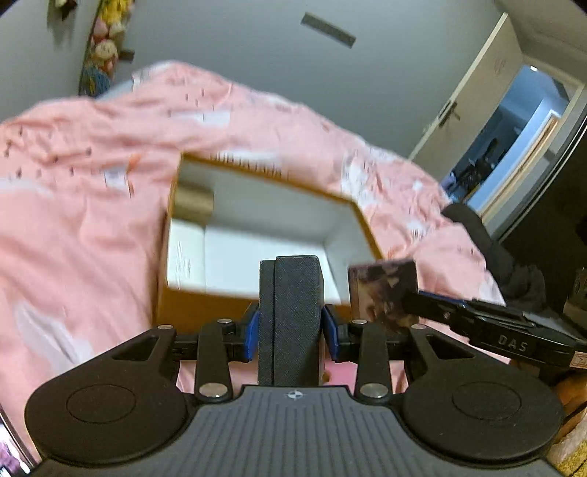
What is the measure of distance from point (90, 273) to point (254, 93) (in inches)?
38.09

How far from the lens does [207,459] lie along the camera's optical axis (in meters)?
0.04

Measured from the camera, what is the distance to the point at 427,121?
1.96 metres

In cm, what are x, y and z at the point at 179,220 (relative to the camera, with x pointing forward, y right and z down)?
(36.0, -16.2, -3.4)

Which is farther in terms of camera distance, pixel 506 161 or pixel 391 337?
pixel 506 161

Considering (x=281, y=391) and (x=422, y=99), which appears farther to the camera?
(x=422, y=99)

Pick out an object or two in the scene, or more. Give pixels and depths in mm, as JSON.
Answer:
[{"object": "dark grey textured case", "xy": [293, 312], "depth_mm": 127}]

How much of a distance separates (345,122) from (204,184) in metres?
1.93

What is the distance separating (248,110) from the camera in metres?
0.67

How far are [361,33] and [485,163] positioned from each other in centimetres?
346.4

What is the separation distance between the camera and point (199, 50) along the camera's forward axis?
1477 mm

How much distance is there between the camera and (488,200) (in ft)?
9.36

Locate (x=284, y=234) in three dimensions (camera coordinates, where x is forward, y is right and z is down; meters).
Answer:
(0.497, -0.017, -0.019)

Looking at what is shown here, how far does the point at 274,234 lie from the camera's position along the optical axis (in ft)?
1.59

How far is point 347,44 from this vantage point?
5.230 ft

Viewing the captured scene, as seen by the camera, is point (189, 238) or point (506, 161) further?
point (506, 161)

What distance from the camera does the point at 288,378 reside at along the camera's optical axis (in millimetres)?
114

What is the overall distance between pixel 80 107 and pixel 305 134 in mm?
539
